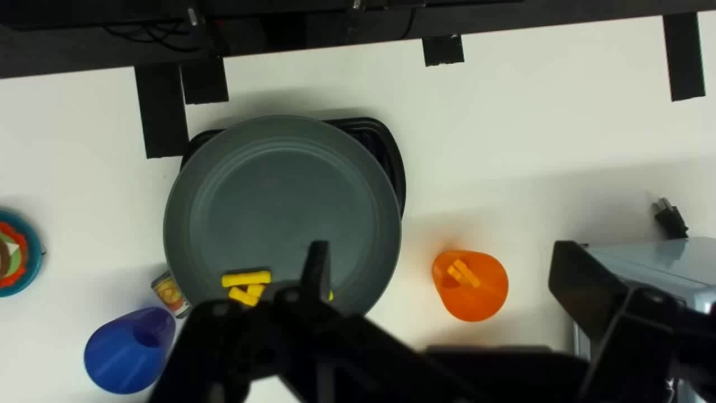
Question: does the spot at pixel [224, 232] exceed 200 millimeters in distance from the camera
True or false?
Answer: True

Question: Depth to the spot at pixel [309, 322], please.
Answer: 10.3 centimeters

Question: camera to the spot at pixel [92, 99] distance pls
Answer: 46.6 centimeters

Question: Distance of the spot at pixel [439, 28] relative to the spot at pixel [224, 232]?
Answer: 35.1 centimeters

